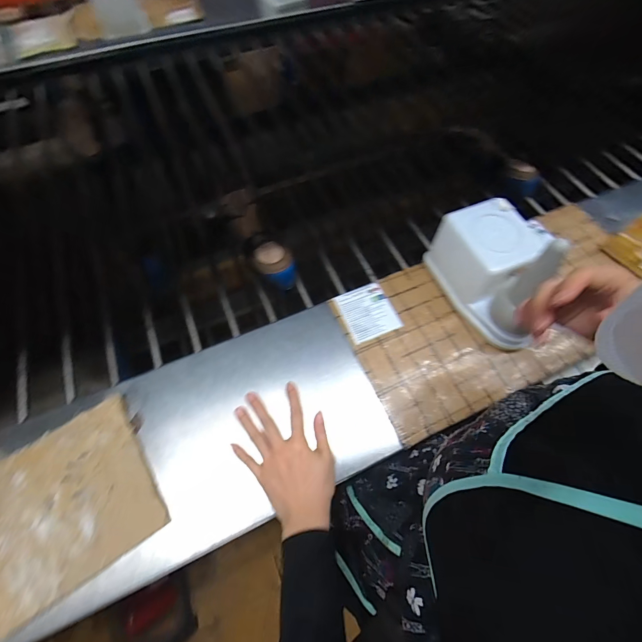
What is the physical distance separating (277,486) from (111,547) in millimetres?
193

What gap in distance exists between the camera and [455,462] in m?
0.235

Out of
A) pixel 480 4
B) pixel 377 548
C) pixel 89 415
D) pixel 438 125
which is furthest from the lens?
pixel 438 125

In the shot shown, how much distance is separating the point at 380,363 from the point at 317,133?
40.67 inches

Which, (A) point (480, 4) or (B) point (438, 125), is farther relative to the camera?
(B) point (438, 125)

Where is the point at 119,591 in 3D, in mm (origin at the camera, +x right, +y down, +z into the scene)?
(-209, 281, 338)

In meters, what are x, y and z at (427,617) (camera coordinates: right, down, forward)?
(0.094, 0.262, 0.282)

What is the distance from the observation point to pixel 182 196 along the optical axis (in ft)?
3.999

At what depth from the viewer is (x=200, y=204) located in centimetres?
126.0

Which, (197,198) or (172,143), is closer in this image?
(172,143)

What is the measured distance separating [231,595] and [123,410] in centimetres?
93.7

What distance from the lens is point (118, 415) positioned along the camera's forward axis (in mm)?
419

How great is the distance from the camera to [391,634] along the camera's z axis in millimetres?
320

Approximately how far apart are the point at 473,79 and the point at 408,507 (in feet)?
5.146

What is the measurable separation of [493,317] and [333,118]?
98.7cm

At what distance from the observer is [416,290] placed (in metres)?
0.498

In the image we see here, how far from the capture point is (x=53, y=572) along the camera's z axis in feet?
1.147

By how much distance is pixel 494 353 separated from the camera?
1.470 ft

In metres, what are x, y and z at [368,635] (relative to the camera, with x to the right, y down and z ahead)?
(0.050, 0.332, 0.339)

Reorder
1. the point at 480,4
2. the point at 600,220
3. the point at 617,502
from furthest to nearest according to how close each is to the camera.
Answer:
the point at 480,4 → the point at 600,220 → the point at 617,502

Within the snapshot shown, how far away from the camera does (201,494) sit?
38.9 cm

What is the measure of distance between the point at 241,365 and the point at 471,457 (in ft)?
1.065
